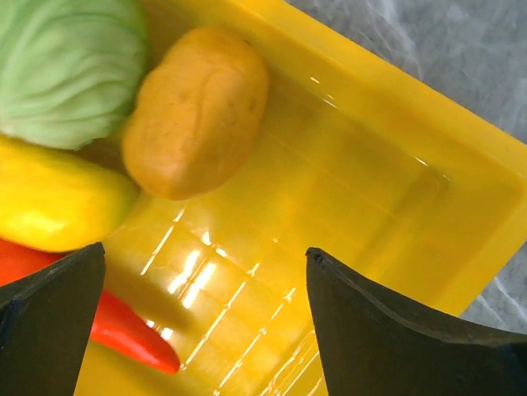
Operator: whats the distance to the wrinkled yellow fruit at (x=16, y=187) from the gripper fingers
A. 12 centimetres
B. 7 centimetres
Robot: A
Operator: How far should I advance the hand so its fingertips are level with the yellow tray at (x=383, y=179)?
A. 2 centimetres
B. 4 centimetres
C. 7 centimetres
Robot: C
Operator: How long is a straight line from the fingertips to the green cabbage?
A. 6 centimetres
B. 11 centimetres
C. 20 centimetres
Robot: B
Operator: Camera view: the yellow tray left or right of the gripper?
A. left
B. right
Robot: B
